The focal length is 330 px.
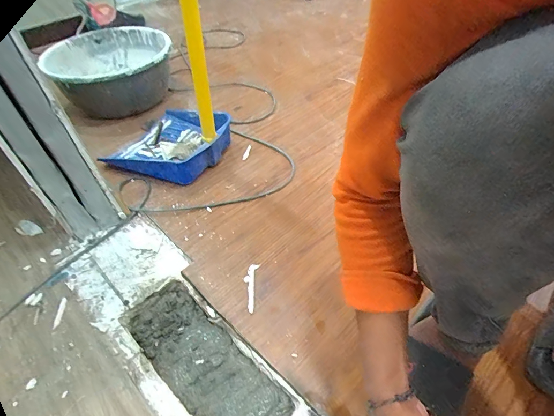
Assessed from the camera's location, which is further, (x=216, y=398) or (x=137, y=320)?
(x=137, y=320)

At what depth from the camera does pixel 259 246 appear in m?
0.676

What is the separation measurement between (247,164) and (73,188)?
388mm

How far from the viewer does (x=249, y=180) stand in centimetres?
81.0

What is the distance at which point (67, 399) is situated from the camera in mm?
503

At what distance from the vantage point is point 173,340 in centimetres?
57.9

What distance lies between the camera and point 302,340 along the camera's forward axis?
545 millimetres

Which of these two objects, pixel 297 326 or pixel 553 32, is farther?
pixel 297 326

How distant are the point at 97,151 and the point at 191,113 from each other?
0.265 m

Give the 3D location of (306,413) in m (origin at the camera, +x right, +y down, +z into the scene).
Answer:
(0.043, 0.298, 0.483)

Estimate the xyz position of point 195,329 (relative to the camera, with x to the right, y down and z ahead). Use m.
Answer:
(-0.145, 0.216, 0.593)

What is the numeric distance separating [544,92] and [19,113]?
26.39 inches

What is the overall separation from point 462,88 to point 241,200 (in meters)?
0.614

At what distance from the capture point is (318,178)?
0.809m

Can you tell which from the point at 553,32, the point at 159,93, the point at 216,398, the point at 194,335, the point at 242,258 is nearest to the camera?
the point at 553,32

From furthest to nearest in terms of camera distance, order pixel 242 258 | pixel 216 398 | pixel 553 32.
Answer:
pixel 242 258 → pixel 216 398 → pixel 553 32

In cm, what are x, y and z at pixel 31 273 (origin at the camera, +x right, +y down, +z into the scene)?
(-48.5, 13.0, 65.8)

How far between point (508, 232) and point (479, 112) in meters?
0.073

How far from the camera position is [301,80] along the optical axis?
1.160m

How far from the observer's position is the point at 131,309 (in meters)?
0.605

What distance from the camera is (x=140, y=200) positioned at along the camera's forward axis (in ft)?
2.533

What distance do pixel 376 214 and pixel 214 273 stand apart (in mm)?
382
